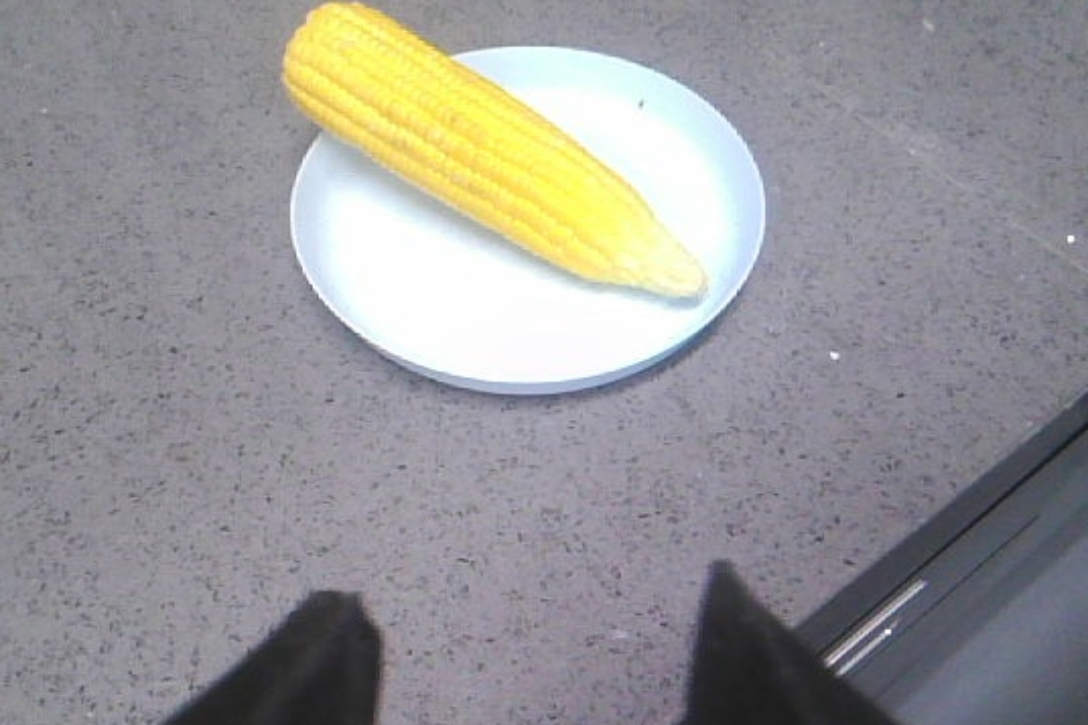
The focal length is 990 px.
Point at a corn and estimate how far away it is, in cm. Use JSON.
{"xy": [427, 118], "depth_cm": 36.0}
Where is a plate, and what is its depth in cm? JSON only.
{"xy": [437, 291], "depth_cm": 38.0}
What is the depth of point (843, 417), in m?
0.352
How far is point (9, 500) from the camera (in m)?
0.336
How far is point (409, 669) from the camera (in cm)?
30.2
